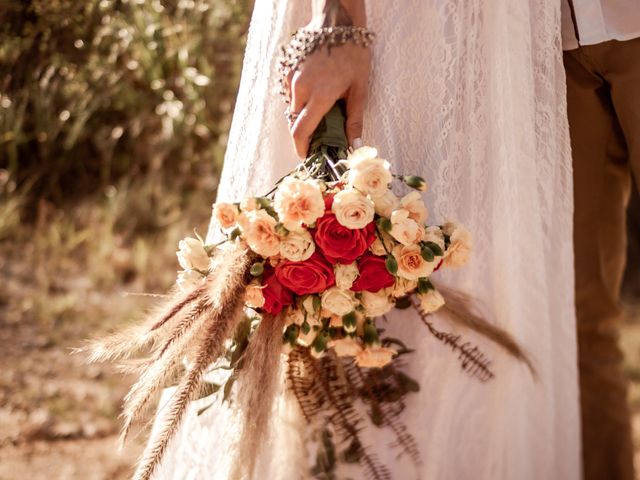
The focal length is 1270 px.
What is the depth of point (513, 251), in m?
1.166
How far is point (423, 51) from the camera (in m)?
1.192
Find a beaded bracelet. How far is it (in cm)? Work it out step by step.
Position in the image: (314, 44)
Opposite edges: (278, 64), (366, 28)
Apparent size = sqrt((366 - 278)^2 + (64 - 28)^2) = 95 px
Actual size ≈ 8.7 cm
Distance = focal length * actual size / apparent size = 1270 * 8.7 / 95 = 116.3 cm
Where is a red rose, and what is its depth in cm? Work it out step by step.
Position in the image: (342, 239)
Opposite edges: (313, 234), (370, 245)
Apparent size = sqrt((370 - 313)^2 + (245 - 234)^2) = 58 px
Actual size ≈ 4.9 cm
Distance = focal length * actual size / apparent size = 1270 * 4.9 / 58 = 107.3 cm
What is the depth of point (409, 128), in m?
1.202
